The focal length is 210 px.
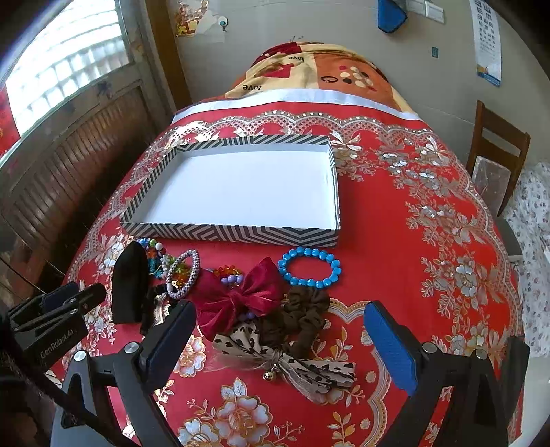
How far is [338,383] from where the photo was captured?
14.4 centimetres

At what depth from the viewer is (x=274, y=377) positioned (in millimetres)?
170

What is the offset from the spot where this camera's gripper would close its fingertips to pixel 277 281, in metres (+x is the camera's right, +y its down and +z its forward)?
(0.000, 0.002, 0.085)

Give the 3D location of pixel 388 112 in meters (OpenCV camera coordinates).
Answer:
(0.284, -0.332, 0.405)

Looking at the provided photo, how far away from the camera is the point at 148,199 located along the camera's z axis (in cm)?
33.5

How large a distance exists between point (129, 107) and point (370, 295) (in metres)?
0.840

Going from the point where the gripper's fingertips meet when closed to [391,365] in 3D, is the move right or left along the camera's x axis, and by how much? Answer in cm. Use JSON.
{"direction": "right", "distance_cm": 5.0}

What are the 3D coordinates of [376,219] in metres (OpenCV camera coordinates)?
(0.141, -0.034, 0.273)

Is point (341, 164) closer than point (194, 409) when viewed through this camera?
No

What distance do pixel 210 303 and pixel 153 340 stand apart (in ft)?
0.451

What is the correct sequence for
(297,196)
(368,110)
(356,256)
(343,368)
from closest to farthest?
(343,368) < (356,256) < (297,196) < (368,110)

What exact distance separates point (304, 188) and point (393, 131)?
0.976ft

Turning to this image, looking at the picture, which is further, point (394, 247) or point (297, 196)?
point (297, 196)

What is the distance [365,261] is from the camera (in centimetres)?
23.8

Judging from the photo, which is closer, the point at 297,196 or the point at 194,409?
the point at 194,409

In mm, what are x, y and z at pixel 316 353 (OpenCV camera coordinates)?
(39, 108, 187)

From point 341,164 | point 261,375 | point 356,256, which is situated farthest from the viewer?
point 341,164

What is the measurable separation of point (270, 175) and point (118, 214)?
324 mm

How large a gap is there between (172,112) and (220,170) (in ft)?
2.018

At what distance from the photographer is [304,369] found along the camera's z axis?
0.515ft

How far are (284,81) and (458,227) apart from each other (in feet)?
1.763

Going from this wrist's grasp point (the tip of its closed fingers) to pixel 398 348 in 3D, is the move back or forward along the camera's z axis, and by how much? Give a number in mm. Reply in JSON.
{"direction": "back", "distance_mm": 60}

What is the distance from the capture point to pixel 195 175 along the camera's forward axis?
37.3 centimetres

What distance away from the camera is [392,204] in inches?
11.30

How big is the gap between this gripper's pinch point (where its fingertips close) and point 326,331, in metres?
0.100

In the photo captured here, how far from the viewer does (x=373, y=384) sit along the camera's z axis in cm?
15.9

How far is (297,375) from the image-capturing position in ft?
0.522
